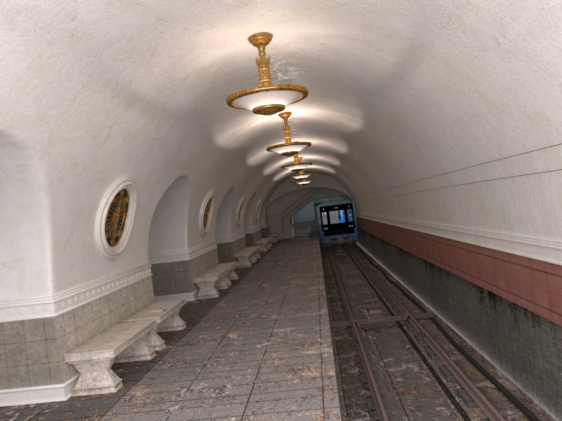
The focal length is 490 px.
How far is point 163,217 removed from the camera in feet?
37.8

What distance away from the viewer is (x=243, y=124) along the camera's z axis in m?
10.6

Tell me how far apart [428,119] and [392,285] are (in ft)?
31.9

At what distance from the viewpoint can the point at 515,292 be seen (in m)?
6.35

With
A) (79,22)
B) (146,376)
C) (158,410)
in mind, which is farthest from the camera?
(146,376)

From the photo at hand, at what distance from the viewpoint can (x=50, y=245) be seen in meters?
5.61

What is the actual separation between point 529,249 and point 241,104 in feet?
12.5

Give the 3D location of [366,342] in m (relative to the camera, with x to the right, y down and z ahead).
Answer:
(1.76, 2.72, 9.97)

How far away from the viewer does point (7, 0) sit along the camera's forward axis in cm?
333

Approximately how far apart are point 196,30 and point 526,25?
3230 mm

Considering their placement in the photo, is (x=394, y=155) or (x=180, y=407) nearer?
(x=180, y=407)

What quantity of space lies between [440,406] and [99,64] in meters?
6.20

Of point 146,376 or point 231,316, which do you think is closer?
point 146,376

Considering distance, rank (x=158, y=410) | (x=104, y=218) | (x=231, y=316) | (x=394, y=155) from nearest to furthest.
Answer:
(x=158, y=410) → (x=104, y=218) → (x=231, y=316) → (x=394, y=155)

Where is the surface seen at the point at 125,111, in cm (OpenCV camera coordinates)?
(-191, -123, 599)

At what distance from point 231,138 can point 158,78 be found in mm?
5272

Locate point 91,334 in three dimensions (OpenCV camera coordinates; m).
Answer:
(-2.50, 1.64, 6.43)

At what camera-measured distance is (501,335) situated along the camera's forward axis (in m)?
7.33

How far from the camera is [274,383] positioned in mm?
5343

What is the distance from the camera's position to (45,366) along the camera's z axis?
5.64 metres

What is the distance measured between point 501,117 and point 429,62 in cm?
100

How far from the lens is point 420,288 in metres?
13.1

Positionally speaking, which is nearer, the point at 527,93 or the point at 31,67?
the point at 31,67
